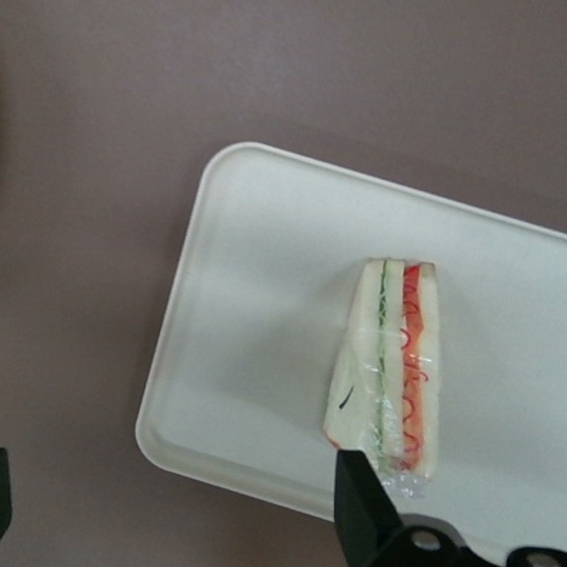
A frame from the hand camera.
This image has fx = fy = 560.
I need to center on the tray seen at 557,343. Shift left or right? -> It's right for the tray seen at 557,343.
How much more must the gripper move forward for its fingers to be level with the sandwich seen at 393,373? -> It's 0.177 meters.
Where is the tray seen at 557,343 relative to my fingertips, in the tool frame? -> The gripper should go 0.255 meters to the right, 0.031 meters down and 0.225 meters forward.
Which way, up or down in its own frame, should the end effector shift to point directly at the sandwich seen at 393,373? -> Move the gripper down.
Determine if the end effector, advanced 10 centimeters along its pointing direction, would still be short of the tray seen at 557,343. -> yes
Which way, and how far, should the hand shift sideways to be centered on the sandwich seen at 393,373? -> 0.122 meters to the right, approximately.
